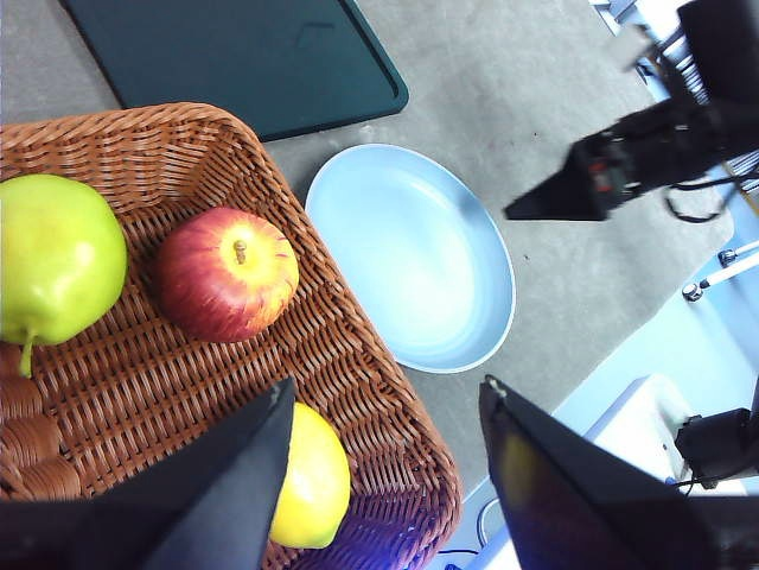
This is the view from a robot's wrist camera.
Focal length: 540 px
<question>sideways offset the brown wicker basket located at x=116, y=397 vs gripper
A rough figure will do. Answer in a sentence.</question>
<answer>Relative to the jaws, the side-to-side position of the brown wicker basket located at x=116, y=397 is 14 centimeters to the left.</answer>
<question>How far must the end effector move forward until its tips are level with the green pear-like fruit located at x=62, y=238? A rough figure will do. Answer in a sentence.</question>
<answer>The remaining forward travel before the fingers are even with the green pear-like fruit located at x=62, y=238 is 12 centimeters.</answer>
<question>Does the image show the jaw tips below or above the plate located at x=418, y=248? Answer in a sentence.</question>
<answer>The jaw tips appear below the plate located at x=418, y=248 in the image.</answer>
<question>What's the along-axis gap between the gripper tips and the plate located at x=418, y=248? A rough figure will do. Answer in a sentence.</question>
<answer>Along where the gripper points, the separation between its tips and the plate located at x=418, y=248 is 33 centimeters.</answer>
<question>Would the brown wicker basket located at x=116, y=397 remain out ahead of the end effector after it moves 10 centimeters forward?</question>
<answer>yes</answer>
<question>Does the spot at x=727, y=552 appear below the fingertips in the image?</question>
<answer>Yes.</answer>
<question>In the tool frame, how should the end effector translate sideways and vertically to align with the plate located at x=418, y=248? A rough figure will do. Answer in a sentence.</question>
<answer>To line the gripper up with the plate located at x=418, y=248 in its own frame, it should move 3 centimeters to the right and 6 centimeters down.</answer>
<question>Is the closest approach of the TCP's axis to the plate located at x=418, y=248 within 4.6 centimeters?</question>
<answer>no</answer>
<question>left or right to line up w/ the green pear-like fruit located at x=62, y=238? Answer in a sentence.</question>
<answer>Relative to the end effector, the green pear-like fruit located at x=62, y=238 falls on the left.</answer>
